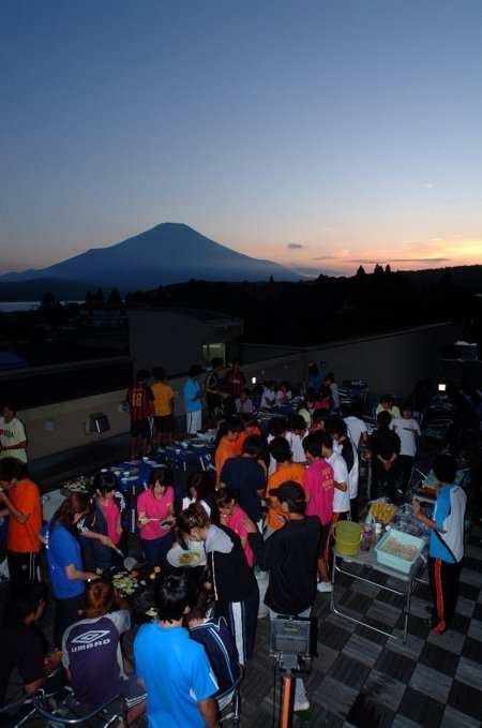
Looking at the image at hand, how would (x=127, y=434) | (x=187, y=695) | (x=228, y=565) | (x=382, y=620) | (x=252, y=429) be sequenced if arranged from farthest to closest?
(x=127, y=434)
(x=252, y=429)
(x=382, y=620)
(x=228, y=565)
(x=187, y=695)

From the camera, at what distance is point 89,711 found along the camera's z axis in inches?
115

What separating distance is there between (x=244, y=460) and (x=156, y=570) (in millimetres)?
1511

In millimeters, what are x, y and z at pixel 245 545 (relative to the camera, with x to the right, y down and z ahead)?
(45, 1690, 3924)

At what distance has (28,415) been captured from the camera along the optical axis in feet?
28.0

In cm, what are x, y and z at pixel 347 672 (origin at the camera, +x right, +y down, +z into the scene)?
(103, 299, 407)

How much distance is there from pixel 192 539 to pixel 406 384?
1819 cm

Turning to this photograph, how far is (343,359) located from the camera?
17.1 meters

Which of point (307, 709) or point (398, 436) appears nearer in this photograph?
point (307, 709)

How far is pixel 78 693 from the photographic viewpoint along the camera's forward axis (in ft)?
9.65

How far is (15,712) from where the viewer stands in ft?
11.3

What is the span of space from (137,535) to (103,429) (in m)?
3.64

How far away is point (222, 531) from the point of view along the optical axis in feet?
11.3

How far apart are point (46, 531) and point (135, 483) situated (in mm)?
2235

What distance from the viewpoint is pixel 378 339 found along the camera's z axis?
18109 mm

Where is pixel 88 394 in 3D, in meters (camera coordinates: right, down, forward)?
(-3.50, 0.69, 9.62)

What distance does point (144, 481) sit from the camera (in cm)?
643

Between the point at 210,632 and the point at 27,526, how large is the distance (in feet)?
8.58

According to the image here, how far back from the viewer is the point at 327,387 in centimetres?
976

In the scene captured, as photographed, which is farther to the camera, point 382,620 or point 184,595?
point 382,620

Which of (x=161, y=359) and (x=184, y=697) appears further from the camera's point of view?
(x=161, y=359)

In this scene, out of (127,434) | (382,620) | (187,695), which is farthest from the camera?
(127,434)

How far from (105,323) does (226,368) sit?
214 ft
